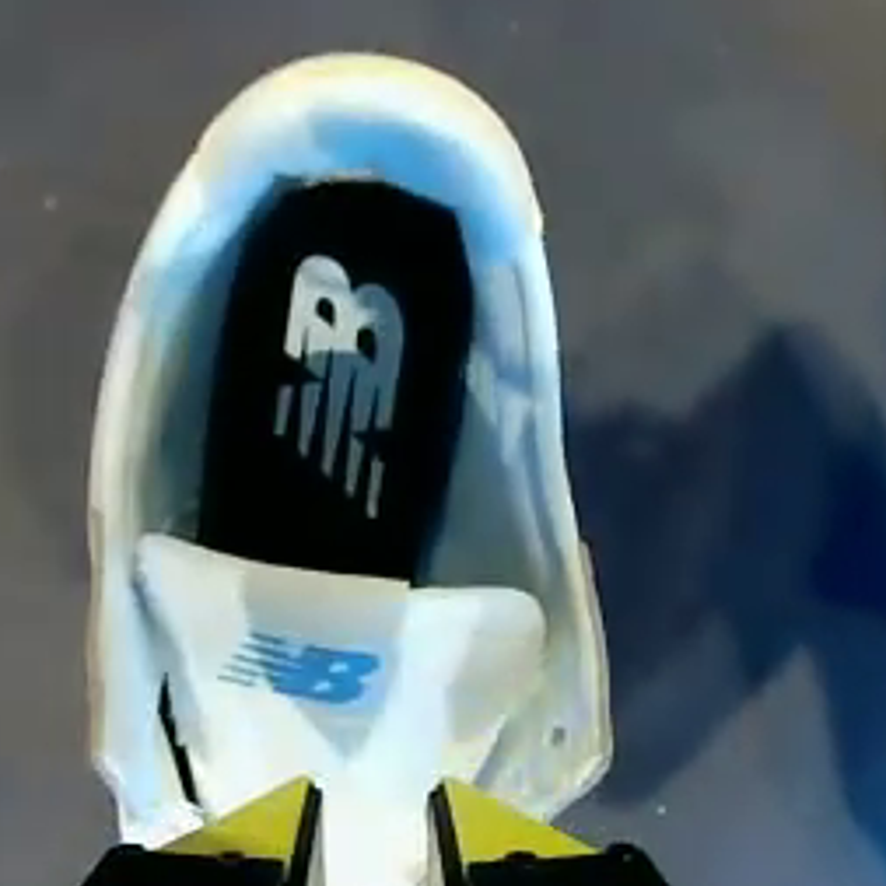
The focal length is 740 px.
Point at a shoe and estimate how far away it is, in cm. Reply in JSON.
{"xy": [341, 597], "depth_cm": 10.7}
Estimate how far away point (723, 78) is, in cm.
20.8
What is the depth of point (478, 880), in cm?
8.2
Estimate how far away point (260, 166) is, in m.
0.10
